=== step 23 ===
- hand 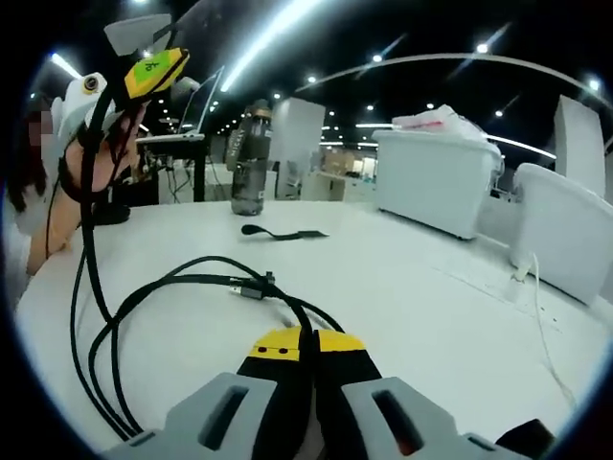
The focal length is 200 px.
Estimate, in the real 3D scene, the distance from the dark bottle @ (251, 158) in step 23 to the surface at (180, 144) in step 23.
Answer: 34 cm
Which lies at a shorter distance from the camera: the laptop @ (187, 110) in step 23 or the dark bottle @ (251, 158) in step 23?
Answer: the dark bottle
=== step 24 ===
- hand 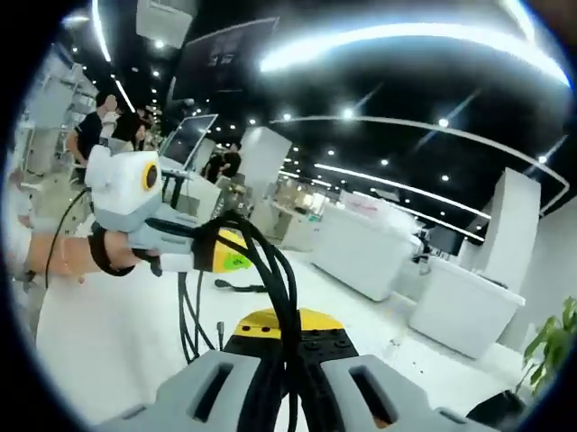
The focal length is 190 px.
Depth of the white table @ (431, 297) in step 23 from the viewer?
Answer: 19 cm
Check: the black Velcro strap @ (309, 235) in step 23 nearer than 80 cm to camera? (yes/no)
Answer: yes
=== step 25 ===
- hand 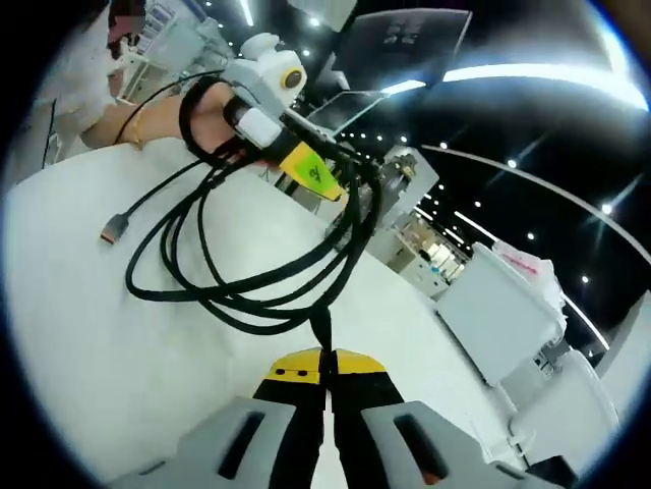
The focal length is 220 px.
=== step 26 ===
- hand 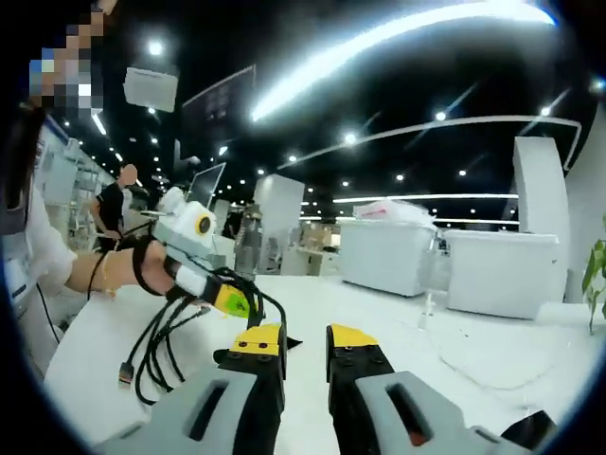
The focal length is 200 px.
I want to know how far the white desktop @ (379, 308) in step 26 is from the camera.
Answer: 50 cm
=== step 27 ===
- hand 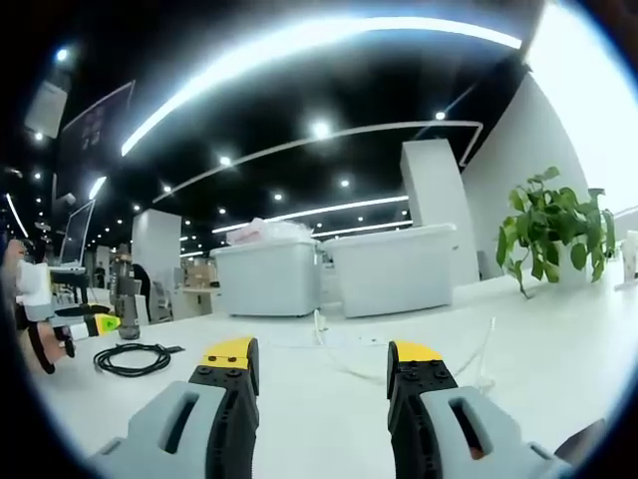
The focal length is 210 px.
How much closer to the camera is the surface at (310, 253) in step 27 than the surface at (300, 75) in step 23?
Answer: 258 cm
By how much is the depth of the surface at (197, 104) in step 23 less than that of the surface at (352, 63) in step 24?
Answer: 135 cm
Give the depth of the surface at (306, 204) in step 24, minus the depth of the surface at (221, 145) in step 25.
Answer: 456 cm
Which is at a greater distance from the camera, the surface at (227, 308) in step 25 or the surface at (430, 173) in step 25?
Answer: the surface at (430, 173) in step 25
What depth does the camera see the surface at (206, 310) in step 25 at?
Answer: 12 cm
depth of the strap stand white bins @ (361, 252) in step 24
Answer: 67 cm
